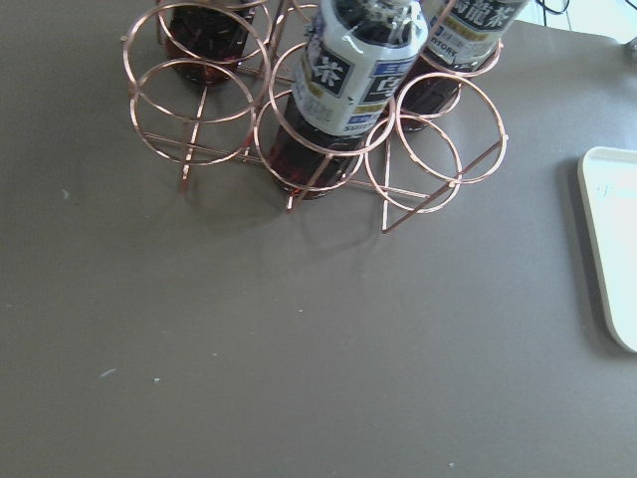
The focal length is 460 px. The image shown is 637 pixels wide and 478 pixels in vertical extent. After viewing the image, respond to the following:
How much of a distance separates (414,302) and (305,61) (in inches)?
9.26

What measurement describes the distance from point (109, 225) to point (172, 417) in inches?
5.67

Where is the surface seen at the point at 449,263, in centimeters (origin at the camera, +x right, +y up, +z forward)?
(12.3, -2.1, 43.8)

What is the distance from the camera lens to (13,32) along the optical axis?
1.105 feet

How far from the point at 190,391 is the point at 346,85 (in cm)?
23.5

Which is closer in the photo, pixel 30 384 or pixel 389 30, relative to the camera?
pixel 389 30

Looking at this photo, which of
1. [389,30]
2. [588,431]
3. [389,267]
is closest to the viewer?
[389,30]

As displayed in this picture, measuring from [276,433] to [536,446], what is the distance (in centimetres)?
25.6

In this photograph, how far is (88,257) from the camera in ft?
1.07

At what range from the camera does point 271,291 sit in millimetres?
370

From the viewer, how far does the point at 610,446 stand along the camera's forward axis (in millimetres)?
466

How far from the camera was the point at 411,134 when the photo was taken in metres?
0.45

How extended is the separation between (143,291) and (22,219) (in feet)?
0.31

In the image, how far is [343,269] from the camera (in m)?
0.40

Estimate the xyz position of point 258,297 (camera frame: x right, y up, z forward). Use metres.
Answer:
(-0.048, -0.044, 0.365)

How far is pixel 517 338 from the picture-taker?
448mm

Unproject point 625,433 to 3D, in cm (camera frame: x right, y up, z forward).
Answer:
(31.8, -19.9, 47.6)

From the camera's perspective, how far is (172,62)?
0.36 m

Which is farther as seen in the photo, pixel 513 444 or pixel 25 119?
pixel 513 444

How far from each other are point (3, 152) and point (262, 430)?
270 mm

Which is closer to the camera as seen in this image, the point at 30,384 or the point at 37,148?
the point at 30,384

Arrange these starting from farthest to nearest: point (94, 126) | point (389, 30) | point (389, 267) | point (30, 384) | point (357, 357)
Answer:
point (389, 267) > point (357, 357) > point (94, 126) > point (30, 384) > point (389, 30)

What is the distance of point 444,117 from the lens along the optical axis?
18.61 inches
